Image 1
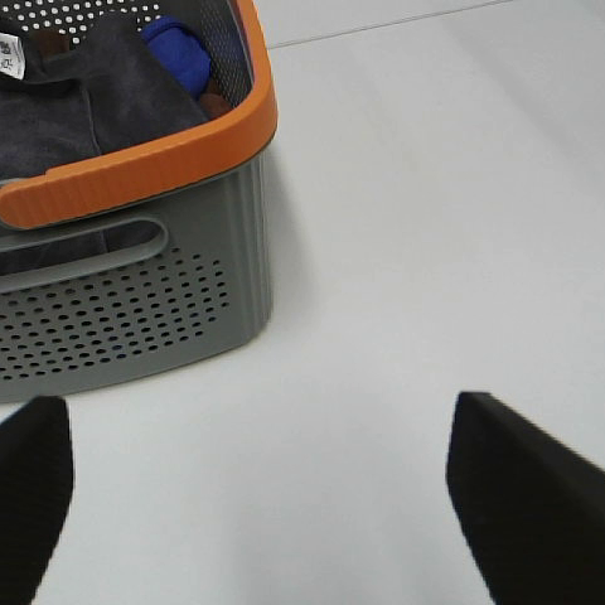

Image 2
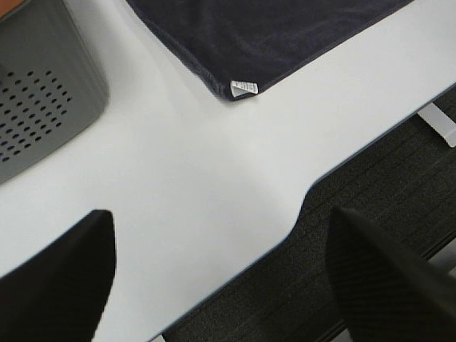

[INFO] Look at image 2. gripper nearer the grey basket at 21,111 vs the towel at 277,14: The grey basket
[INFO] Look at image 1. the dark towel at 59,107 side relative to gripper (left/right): Left
